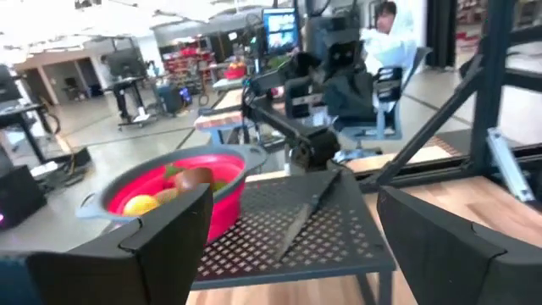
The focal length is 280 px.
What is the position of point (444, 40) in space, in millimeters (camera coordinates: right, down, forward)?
(2828, -1888, 4479)

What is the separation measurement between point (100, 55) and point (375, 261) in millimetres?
5686

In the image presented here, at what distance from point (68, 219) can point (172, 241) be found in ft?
10.437

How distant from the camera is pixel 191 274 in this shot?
0.281ft

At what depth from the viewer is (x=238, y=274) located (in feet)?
0.948

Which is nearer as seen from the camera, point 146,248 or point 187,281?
point 146,248

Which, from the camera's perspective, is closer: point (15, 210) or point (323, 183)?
point (323, 183)

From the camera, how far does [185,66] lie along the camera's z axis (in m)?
4.800

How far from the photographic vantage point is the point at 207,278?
291 mm

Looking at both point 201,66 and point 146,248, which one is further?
point 201,66

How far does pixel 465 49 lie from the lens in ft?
15.926

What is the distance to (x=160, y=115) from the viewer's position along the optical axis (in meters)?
5.290

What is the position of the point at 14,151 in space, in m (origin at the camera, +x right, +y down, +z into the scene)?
(-3.584, -0.048, 3.770)

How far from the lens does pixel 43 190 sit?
3.182 metres

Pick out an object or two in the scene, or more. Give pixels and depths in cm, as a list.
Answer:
- knife [307,214]: 35.9 cm

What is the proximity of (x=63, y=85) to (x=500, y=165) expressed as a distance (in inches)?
236.14

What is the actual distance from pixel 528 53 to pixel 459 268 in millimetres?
6023

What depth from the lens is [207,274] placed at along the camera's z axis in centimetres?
29.6
